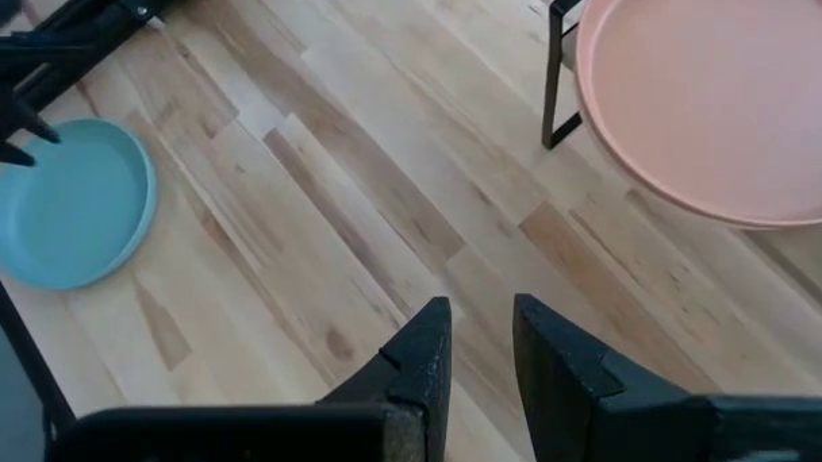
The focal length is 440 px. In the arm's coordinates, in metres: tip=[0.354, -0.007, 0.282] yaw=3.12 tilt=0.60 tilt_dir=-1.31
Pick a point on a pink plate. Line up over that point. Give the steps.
Pink plate: pixel (722, 77)
Going straight down, the gripper lands at: (514, 329)
Offset right in the picture ~ 0.130 m
Offset up in the picture ~ 0.145 m
Picture right, in the arm's axes = (cos(yaw), sin(yaw)) = (cos(3.12), sin(3.12)) = (-1.000, 0.022)
Picture up, in the arm's axes = (-sin(yaw), cos(yaw)) = (-0.022, -1.000)
Move = offset right * picture right + offset up * picture up = 0.130 * (-1.000, 0.022) + 0.145 * (-0.022, -1.000) = (-0.133, -0.142) m
Target = tip + move = (0.354, -0.007) + (-0.133, -0.142) = (0.221, -0.149) m
Distance to move = sqrt((-0.133)**2 + (-0.142)**2) = 0.195 m
Lined up before moving (within 0.02 m)? 0.195 >= 0.02, so no
